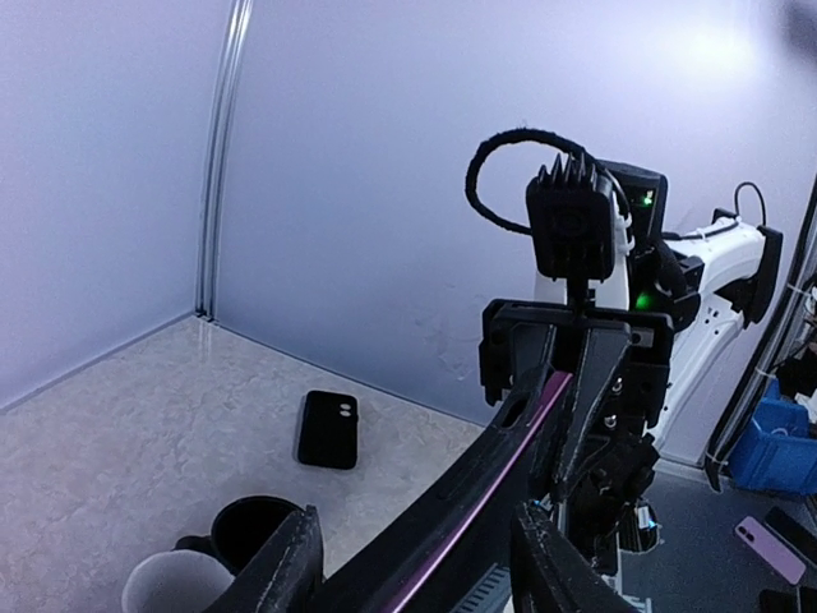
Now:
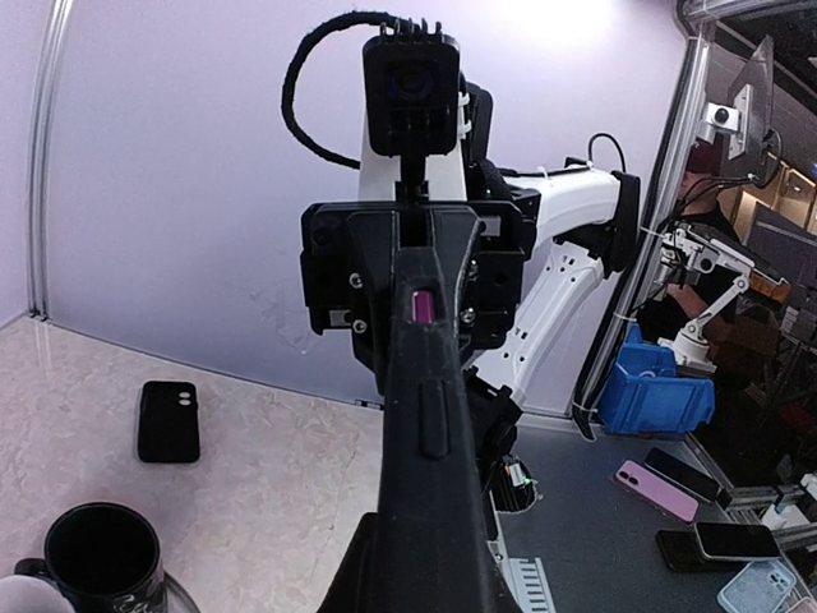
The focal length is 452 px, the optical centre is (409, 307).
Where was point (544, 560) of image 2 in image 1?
[654, 601]
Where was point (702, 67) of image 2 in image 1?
out of view
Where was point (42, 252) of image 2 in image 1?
[214, 259]
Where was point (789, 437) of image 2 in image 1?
out of view
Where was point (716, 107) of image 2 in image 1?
out of view
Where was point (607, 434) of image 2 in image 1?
[733, 488]
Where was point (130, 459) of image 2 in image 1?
[290, 459]
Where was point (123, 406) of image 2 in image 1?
[286, 410]
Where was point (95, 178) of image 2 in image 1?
[271, 197]
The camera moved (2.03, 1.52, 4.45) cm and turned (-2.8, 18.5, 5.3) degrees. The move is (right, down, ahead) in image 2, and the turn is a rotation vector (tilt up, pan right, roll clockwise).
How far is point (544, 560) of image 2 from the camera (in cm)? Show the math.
Match in image 1: (654, 601)
Lens distortion: too large to triangulate
Estimated depth ≈ 44.0 cm
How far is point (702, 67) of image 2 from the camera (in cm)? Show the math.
Match in image 1: out of view, so can't triangulate
Estimated depth ≈ 53.4 cm
